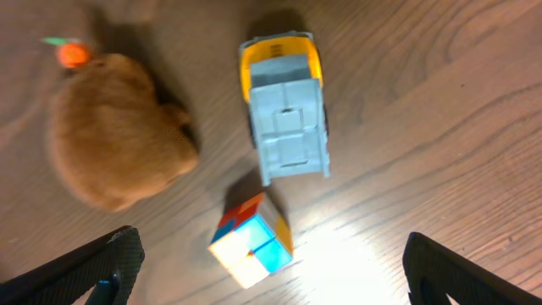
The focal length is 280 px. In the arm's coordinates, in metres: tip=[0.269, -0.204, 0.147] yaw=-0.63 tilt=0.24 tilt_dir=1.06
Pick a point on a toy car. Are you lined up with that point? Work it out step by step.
Toy car: at (281, 69)
Going straight down, the gripper lands at: (273, 174)
Error right in the picture ≈ 0.005 m
Error up in the picture ≈ 0.069 m
Picture right, in the arm's axes = (cos(yaw), sin(yaw)) = (cos(-0.63), sin(-0.63)) = (0.808, -0.589)
Picture up, in the arm's axes = (-sin(yaw), cos(yaw)) = (0.589, 0.808)
Move = error right × picture right + error up × picture up = 0.005 × (0.808, -0.589) + 0.069 × (0.589, 0.808) = (0.045, 0.053) m
Target = tip + move = (0.269, -0.204) + (0.045, 0.053) = (0.314, -0.151) m
Distance to move = √(0.045² + 0.053²) = 0.070 m
Lined up (within 0.02 m)? 0.070 ≥ 0.02, so no
